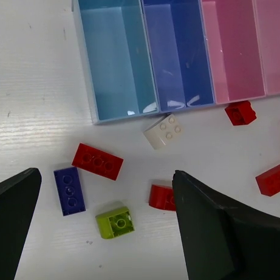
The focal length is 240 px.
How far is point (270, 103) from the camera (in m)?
0.387
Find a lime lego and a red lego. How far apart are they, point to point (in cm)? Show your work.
Lime lego: pixel (116, 221), depth ≈ 32.8 cm
Red lego: pixel (98, 161), depth ≈ 32.2 cm
Offset in the image plane ≈ 8.7 cm
Depth offset = 32.8 - 32.2 = 0.6 cm
Total distance = sqrt(offset in the image plane^2 + depth offset^2) = sqrt(8.7^2 + 0.6^2) = 8.7 cm
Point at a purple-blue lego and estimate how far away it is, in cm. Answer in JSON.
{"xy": [69, 191], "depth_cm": 32.6}
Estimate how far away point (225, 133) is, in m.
0.375
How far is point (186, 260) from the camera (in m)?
0.118
